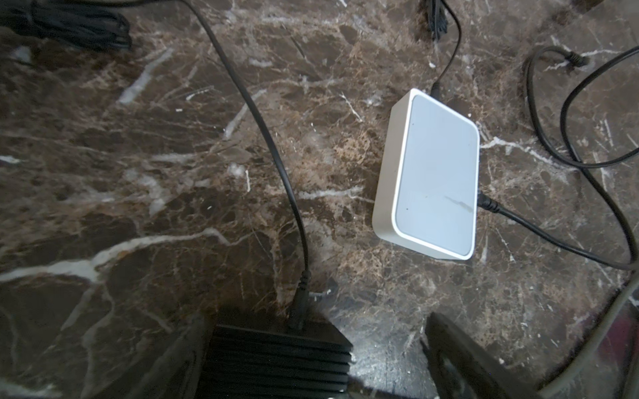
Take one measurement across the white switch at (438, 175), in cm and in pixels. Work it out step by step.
Physical size ~ 7.5 cm
Edge pixels: (381, 165), (478, 183)
Apparent size = sqrt((478 - 381)**2 + (183 - 165)**2) = 99 px
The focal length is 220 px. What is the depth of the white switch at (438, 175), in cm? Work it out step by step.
Distance = focal length * physical size / apparent size = 220 * 7.5 / 99 = 16.7 cm
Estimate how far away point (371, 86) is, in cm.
18.0
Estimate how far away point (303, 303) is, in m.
0.115
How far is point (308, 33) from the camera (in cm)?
16.8
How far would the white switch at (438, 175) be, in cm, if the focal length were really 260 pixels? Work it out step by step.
Distance = focal length * physical size / apparent size = 260 * 7.5 / 99 = 19.7 cm
